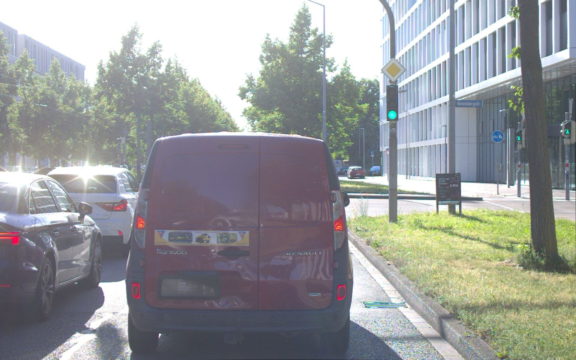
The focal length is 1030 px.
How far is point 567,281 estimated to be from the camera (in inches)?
478

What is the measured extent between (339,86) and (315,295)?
2317 inches

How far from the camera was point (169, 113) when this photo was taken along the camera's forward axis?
2808 inches

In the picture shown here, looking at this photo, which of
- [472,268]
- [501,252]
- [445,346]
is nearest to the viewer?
[445,346]

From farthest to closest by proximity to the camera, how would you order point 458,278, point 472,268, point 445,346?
point 472,268
point 458,278
point 445,346

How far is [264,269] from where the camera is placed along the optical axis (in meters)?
7.59

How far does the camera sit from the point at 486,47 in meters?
72.9

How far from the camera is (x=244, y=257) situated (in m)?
7.58

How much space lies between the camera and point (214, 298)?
299 inches

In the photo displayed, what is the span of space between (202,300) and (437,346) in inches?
90.4

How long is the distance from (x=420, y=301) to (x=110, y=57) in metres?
61.0

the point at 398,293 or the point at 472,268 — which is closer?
the point at 398,293

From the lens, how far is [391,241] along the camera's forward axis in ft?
59.7

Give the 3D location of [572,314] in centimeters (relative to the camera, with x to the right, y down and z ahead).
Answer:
(264, 126, 947)

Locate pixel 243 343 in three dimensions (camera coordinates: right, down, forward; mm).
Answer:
(-314, 1213, 7505)

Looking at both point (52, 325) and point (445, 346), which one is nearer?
point (445, 346)

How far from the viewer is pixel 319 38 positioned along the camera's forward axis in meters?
70.1

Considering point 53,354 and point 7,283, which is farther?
point 7,283

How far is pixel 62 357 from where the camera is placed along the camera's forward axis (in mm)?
8184

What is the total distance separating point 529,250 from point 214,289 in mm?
10212

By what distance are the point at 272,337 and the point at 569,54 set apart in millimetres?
45966

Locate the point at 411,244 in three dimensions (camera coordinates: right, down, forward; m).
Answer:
(2.09, 1.13, 17.19)

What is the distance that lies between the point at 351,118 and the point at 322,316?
2392 inches
